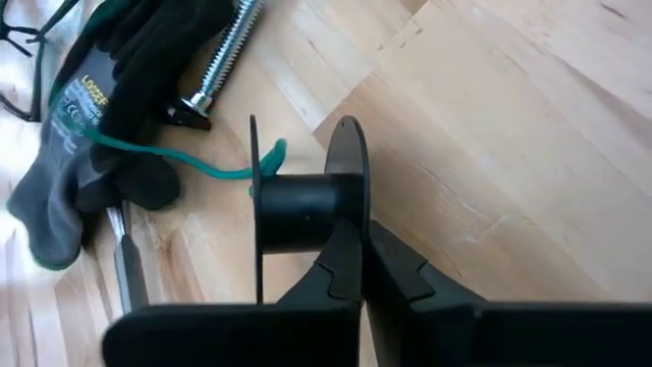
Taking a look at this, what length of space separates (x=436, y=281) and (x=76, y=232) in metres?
0.267

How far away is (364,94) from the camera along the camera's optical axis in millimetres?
148

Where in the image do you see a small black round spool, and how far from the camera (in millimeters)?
(306, 209), 112 millimeters

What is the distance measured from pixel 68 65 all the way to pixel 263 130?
0.514 ft

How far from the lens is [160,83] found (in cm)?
19.4

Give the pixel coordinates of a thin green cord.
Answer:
(164, 155)

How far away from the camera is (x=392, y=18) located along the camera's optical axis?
14.6 centimetres

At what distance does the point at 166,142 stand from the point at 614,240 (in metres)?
0.232

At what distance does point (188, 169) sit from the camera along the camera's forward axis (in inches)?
8.09

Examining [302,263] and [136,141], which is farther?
[136,141]

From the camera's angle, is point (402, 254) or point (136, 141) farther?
point (136, 141)

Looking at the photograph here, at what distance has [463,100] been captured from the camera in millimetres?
126

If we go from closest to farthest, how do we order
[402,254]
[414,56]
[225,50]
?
1. [402,254]
2. [414,56]
3. [225,50]

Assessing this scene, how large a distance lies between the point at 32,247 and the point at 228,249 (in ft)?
0.567

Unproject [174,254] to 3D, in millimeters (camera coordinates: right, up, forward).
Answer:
(-92, -45, 200)

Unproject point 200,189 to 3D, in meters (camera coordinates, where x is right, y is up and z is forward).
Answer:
(-0.075, -0.005, 0.197)

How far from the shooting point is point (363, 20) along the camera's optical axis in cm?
15.4

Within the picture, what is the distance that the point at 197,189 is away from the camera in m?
0.199

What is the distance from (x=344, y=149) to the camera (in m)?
0.119
